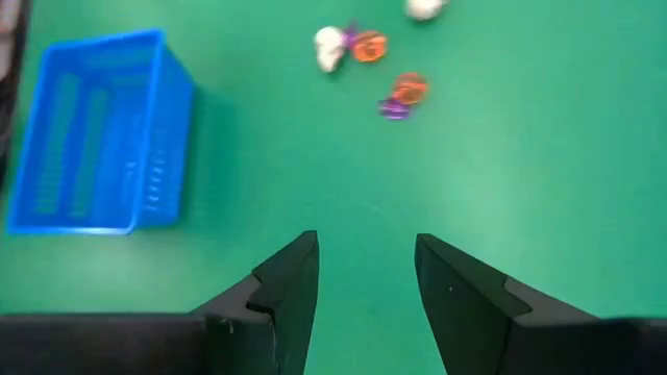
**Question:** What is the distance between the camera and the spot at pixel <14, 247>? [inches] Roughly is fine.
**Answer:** 13

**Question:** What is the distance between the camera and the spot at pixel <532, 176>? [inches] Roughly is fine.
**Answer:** 9

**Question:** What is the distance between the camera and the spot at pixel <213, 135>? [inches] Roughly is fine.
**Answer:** 11

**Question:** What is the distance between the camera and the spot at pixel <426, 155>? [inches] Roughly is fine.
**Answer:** 10

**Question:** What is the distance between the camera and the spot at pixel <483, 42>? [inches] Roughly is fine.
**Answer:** 10

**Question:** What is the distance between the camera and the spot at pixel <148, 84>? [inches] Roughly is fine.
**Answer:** 12

